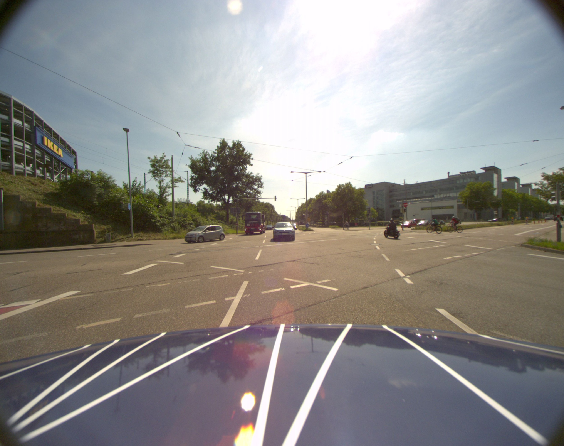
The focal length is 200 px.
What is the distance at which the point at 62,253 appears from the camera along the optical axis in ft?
42.7

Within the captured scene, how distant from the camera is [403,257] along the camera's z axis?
845 centimetres

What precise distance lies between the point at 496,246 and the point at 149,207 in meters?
28.2

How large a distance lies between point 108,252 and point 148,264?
21.4ft

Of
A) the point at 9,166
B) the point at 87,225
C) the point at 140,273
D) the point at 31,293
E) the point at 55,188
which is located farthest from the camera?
the point at 9,166

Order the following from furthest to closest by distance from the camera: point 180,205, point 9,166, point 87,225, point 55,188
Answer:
1. point 9,166
2. point 180,205
3. point 55,188
4. point 87,225

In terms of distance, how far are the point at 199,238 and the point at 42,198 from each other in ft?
43.7

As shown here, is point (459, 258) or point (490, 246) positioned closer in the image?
point (459, 258)

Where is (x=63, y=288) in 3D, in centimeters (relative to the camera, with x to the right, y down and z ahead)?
(-587, 169, 528)

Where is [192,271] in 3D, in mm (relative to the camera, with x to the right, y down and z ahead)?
(-3139, 1606, 6824)

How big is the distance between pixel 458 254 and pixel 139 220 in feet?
85.0

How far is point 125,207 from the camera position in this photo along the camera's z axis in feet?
66.6

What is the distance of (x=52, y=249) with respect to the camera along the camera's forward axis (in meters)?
14.2

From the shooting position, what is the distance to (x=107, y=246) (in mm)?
15544

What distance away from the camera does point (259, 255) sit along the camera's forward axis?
32.7ft

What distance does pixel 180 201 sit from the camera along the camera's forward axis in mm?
31485

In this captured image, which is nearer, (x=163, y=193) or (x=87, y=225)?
(x=87, y=225)

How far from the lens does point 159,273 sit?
6718mm

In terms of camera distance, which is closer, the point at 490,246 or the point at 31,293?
the point at 31,293

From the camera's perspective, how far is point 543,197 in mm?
66319

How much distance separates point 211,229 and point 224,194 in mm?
33303

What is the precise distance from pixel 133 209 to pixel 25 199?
6.72m

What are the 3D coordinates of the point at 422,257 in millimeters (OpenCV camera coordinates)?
(5874, 1343, 8333)
